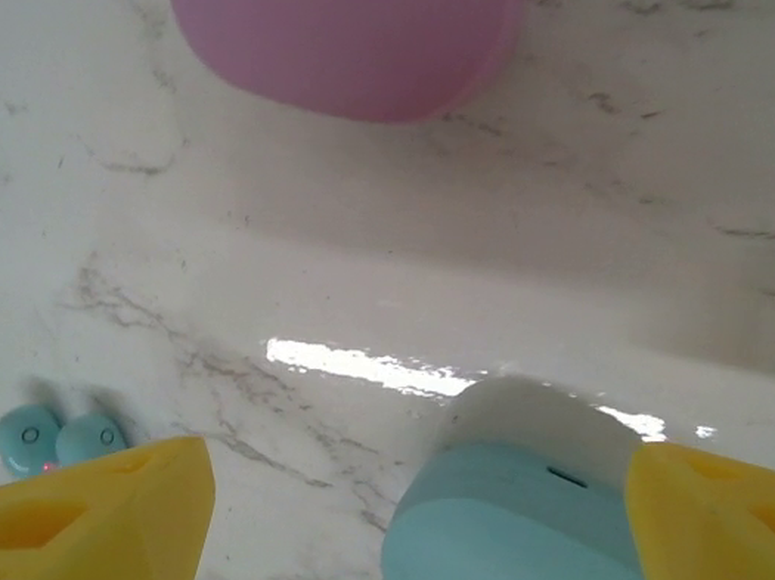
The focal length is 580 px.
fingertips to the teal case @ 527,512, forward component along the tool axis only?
7 millimeters.
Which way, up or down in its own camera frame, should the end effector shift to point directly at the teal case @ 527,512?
Down.
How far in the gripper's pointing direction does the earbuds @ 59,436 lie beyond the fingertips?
47 millimeters.
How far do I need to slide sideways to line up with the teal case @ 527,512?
Right: 20 millimeters.
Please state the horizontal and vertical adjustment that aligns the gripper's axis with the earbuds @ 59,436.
Left: 98 millimeters; down: 43 millimeters.
